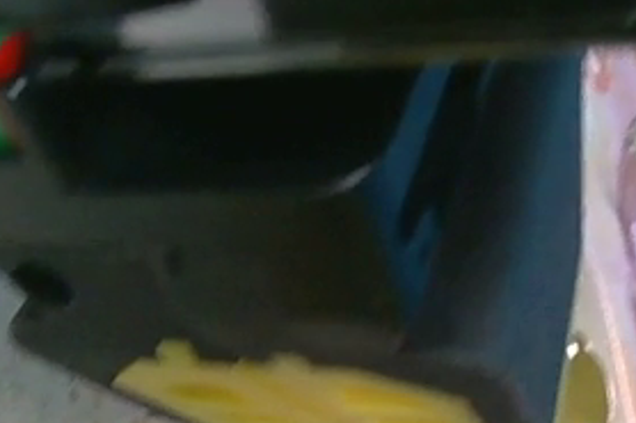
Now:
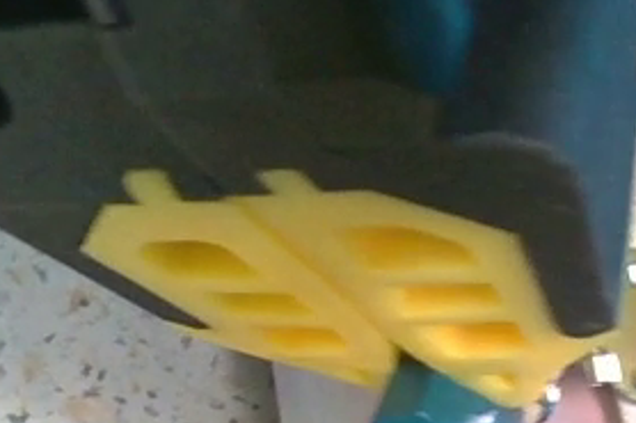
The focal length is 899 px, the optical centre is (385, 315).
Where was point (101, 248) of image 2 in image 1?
moved
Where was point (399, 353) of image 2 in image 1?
moved
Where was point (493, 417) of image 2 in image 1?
moved
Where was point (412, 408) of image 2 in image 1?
moved
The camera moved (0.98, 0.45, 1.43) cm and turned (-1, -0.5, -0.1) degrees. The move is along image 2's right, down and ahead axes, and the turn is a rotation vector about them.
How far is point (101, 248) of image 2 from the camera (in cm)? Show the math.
Match in image 1: it moved, so can't triangulate
Depth by eye ≈ 7.9 cm
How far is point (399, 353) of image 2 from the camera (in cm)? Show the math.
Match in image 1: it moved, so can't triangulate
Depth by eye ≈ 10.3 cm
